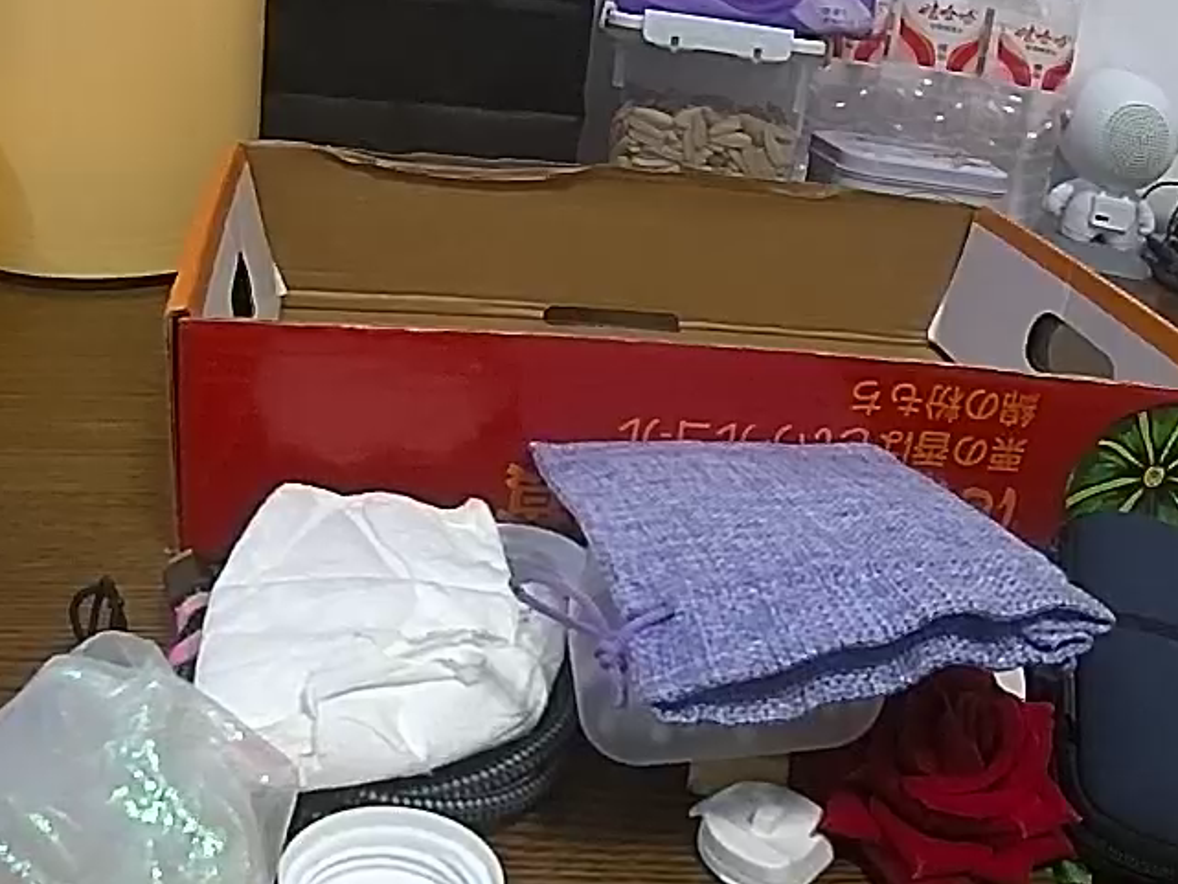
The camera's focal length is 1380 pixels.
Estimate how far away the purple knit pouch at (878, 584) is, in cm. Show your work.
True size ≈ 9.0 cm
Endpoints: (607, 584), (1070, 584)
Size in the image = 1070 - 607 = 463 px
Depth = focal length × true size / size in the image = 1380 × 9.0 / 463 = 26.8 cm
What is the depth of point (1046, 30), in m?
0.760
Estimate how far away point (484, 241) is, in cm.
55.9
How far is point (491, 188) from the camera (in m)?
0.547
